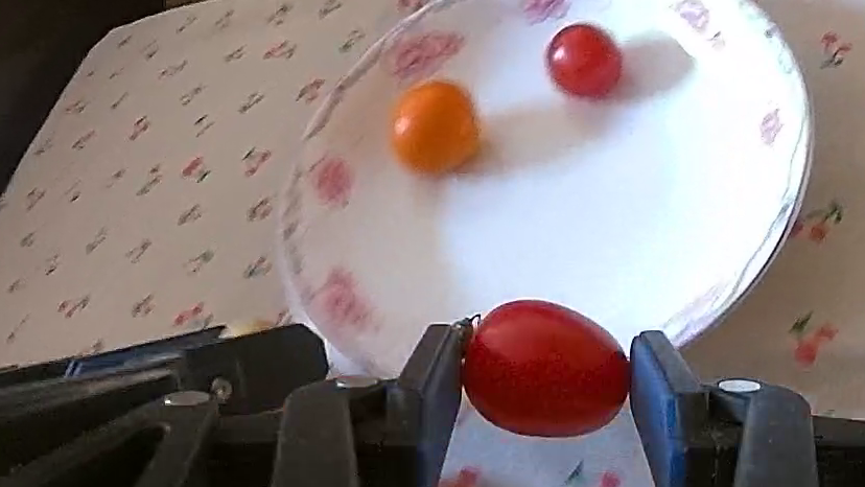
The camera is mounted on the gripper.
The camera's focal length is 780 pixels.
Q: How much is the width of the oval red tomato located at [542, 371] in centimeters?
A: 2.9 cm
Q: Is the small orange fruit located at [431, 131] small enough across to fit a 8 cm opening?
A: yep
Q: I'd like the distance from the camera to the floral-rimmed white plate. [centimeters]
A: 26.2 cm
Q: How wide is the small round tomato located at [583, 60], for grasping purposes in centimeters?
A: 2.8 cm
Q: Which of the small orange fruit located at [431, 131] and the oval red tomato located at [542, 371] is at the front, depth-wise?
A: the oval red tomato
